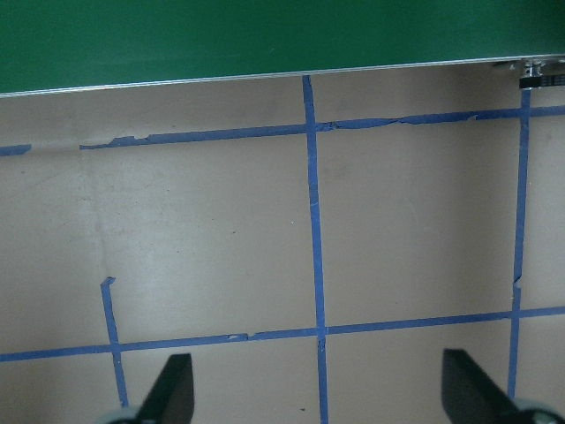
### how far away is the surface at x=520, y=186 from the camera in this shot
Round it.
19 in

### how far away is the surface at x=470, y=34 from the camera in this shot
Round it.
14 in

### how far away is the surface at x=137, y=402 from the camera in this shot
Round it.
20 in

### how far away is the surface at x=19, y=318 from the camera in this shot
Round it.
19 in

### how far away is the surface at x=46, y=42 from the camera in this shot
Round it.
14 in

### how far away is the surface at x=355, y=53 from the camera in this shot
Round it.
14 in

